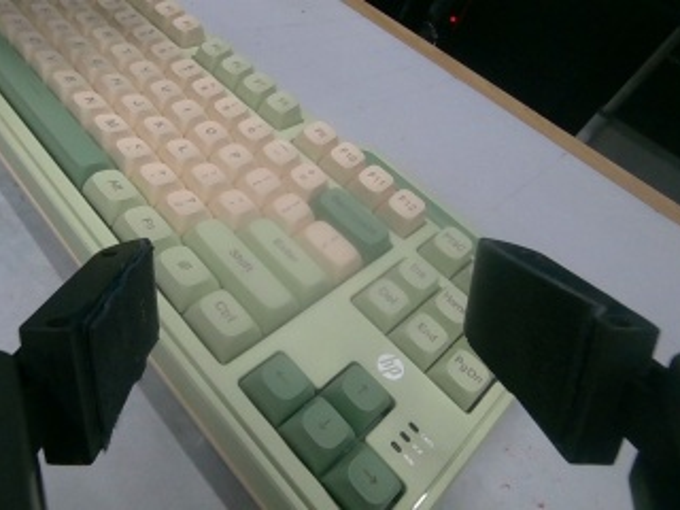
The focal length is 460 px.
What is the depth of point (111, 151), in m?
0.20
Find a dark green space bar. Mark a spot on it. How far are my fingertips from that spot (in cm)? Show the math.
Where the fingertips would meet: at (311, 281), depth: about 11.2 cm
Dark green space bar: at (26, 96), depth: about 20.4 cm
Ahead = object depth - fingertip depth = 20.4 - 11.2 = 9.2 cm
Right of the fingertips: about -11.9 cm
Down from the fingertips: about -7.7 cm
Straight-line distance = sqrt(ahead^2 + right^2 + down^2) = sqrt(9.2^2 + (-11.9)^2 + (-7.7)^2) = 16.9 cm
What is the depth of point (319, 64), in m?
0.37
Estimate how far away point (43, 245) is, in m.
0.19
